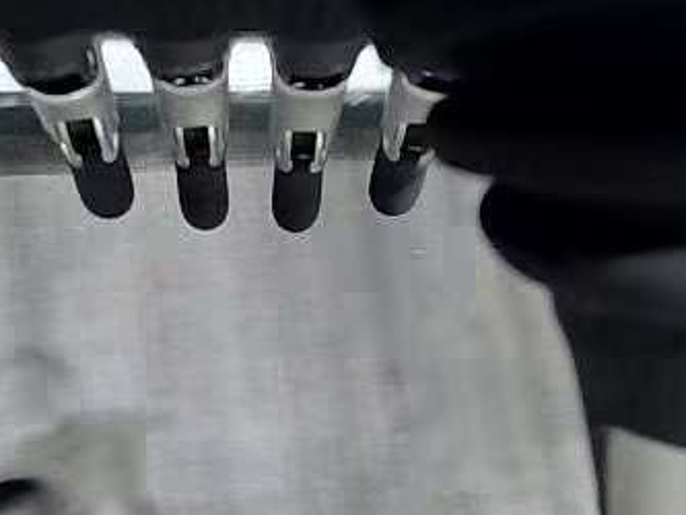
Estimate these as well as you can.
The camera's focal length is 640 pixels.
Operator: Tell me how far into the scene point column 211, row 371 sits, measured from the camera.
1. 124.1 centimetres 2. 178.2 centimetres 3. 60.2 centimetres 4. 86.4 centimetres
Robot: 3
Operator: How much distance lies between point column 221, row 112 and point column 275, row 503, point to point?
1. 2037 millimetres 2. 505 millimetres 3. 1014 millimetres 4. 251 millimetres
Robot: 2
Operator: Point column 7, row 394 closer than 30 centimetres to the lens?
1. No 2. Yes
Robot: 1
